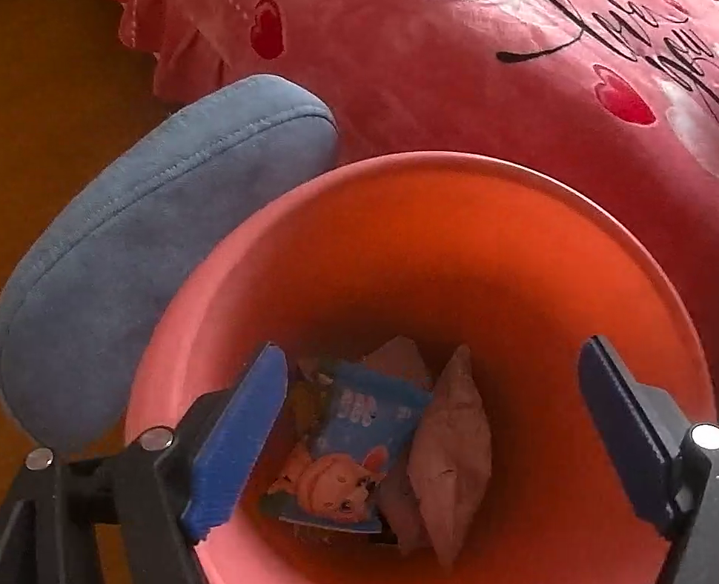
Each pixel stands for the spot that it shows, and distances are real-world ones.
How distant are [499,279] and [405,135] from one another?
0.131 meters

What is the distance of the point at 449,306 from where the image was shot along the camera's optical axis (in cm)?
23.3

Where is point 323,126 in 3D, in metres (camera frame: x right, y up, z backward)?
(-0.023, 0.095, -0.252)

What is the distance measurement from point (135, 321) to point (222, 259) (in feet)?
0.287

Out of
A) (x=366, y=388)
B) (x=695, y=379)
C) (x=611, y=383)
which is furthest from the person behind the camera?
(x=366, y=388)

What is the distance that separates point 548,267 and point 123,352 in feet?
0.662

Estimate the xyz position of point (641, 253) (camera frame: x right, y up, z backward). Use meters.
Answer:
(0.123, 0.014, -0.172)

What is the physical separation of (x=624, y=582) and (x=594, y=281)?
14.2 centimetres

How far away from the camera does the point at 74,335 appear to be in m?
0.171

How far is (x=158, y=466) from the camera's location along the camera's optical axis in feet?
0.242

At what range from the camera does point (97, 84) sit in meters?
0.746

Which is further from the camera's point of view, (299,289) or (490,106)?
(490,106)

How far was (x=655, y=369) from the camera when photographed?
17.3 centimetres

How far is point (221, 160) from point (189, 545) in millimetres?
175

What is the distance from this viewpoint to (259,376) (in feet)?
0.344

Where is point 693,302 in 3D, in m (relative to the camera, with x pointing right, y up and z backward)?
(0.200, -0.013, -0.222)

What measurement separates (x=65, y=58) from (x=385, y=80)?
90.6cm

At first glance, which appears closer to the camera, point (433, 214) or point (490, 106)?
point (433, 214)

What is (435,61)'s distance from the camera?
0.886 feet

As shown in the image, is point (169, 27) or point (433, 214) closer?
point (433, 214)

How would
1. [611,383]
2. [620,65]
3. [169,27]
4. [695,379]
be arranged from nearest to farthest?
1. [611,383]
2. [695,379]
3. [620,65]
4. [169,27]

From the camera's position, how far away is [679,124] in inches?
10.07

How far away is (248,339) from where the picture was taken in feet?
0.530
